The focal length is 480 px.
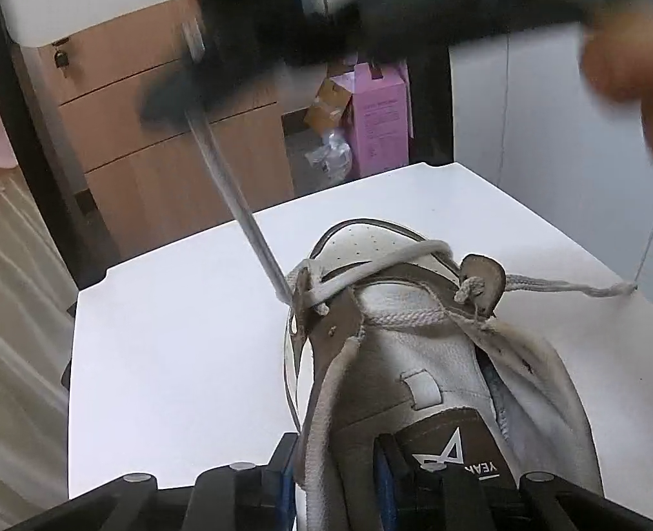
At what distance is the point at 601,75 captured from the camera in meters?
0.071

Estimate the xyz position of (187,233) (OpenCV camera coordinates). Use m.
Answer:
(-0.289, -0.071, 0.982)

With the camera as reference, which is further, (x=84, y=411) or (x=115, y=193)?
(x=115, y=193)

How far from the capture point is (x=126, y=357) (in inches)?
10.98

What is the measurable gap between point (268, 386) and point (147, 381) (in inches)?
2.93

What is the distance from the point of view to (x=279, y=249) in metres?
0.341

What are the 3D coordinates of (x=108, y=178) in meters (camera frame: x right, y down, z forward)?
(-0.408, -0.173, 0.837)

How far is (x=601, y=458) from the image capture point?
186mm

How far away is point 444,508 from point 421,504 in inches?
0.42

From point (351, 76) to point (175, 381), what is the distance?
916 millimetres

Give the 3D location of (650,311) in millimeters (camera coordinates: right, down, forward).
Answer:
(200, 22, 250)

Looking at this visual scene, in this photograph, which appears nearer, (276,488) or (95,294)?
(276,488)

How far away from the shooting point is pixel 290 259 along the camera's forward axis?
1.083 ft

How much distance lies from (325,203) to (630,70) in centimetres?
31.9

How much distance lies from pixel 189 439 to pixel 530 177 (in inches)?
30.09

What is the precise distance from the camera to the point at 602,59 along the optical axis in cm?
6.9

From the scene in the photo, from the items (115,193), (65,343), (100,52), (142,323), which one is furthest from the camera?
(115,193)

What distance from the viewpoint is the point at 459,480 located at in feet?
0.288

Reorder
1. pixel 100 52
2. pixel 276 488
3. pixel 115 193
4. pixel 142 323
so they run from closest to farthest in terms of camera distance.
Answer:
pixel 276 488, pixel 142 323, pixel 100 52, pixel 115 193

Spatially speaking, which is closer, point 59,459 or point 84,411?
point 84,411

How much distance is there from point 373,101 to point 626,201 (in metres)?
0.585

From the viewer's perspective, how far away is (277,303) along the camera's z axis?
0.974ft

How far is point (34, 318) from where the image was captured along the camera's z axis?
564mm
